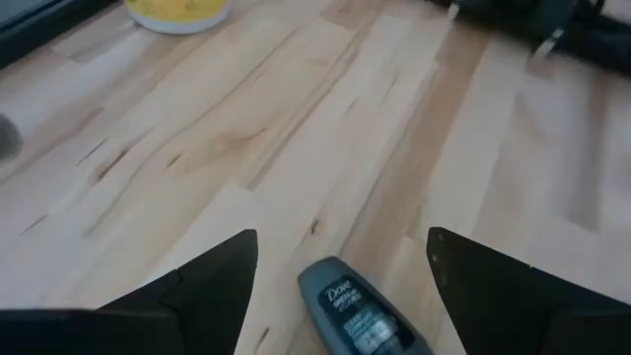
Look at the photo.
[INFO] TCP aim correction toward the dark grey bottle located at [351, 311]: Right 0.01 m, down 0.07 m.
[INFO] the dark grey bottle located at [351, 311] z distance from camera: 0.17 m.
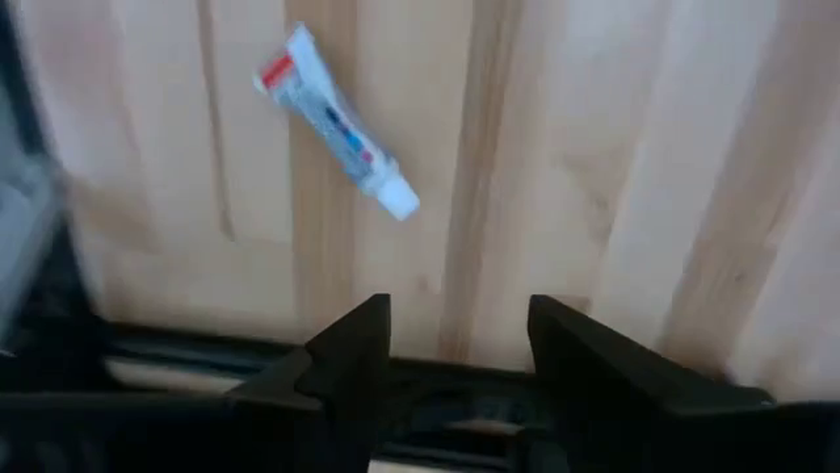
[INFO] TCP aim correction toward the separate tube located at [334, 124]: Left 0.05 m, up 0.04 m.
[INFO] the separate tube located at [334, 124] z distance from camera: 0.20 m.
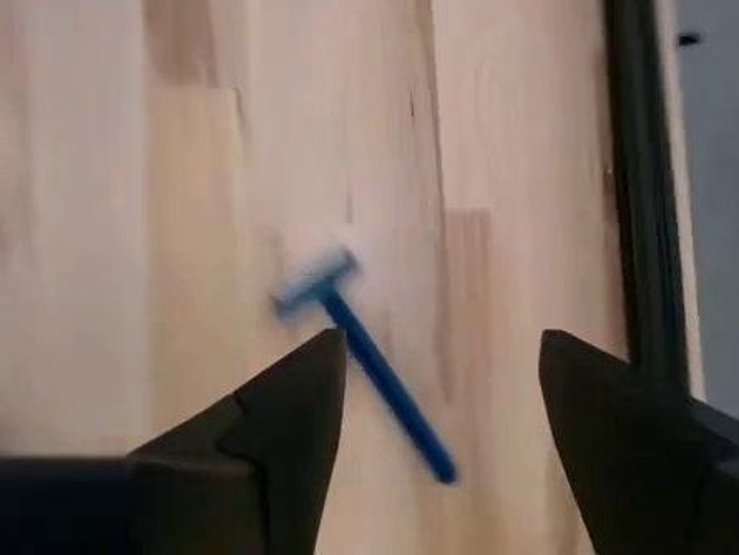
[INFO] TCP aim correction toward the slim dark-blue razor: Left 0.02 m, down 0.08 m.
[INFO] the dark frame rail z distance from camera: 0.27 m.
